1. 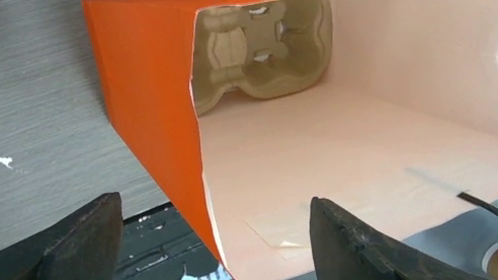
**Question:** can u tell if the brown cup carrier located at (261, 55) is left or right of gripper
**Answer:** right

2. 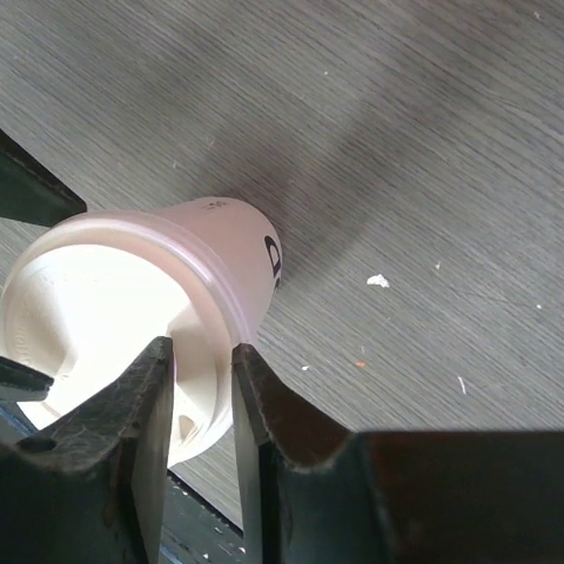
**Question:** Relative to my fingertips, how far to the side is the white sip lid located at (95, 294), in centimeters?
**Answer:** left 3.1 cm

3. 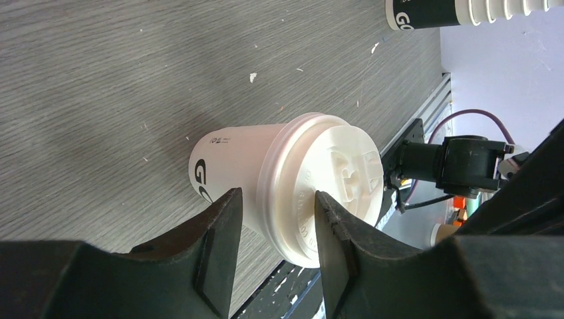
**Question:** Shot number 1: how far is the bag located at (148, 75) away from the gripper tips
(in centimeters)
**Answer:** 9.5 cm

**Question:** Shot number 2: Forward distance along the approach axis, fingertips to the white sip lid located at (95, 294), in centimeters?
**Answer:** 1.4 cm

